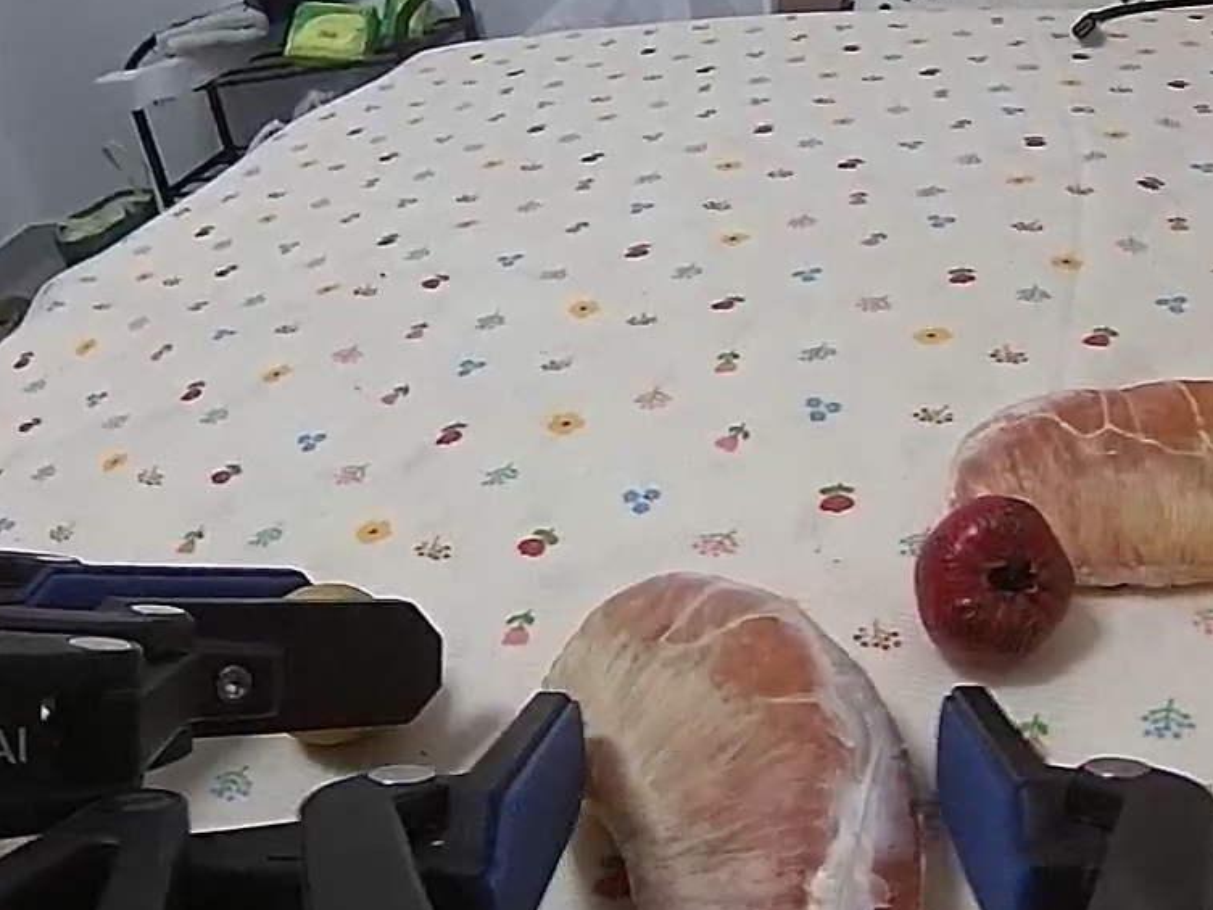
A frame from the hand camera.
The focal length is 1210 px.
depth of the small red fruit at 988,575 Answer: 178 millimetres
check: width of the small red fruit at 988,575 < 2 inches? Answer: Yes
